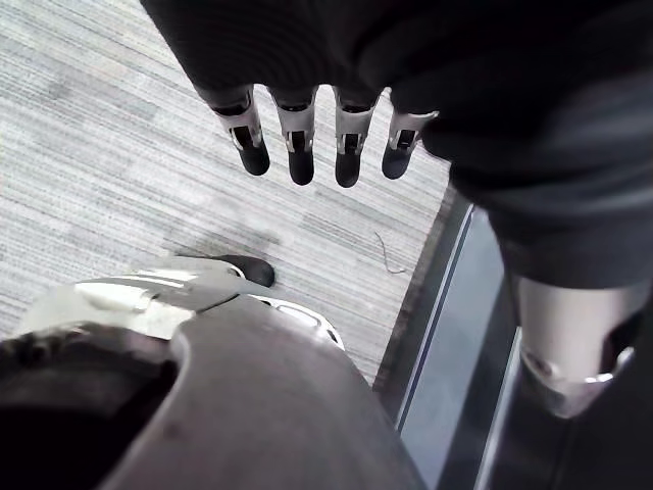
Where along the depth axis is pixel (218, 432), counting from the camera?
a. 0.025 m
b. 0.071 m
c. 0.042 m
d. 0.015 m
b
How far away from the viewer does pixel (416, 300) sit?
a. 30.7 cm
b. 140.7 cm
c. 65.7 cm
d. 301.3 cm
c
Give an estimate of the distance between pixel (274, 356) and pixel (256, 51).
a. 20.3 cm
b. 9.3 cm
b
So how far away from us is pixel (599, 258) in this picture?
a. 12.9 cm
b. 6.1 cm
b
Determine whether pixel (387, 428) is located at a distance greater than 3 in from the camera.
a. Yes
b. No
a
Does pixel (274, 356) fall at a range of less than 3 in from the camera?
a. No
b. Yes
a
